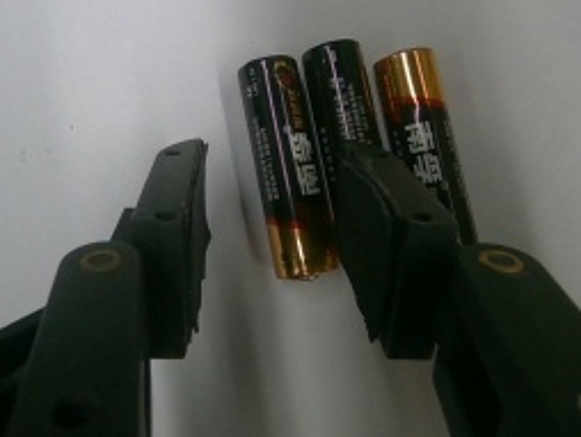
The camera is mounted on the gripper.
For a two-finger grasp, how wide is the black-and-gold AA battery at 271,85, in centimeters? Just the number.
1.4
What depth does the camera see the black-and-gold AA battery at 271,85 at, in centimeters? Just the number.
11.2
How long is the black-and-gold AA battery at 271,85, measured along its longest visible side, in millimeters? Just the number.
50
